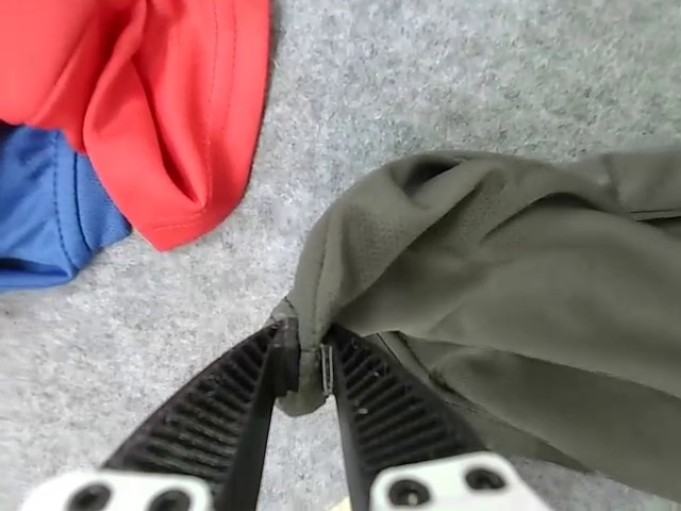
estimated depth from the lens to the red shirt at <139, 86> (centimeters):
15.2
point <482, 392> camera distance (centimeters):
16.9
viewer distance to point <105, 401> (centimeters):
20.5
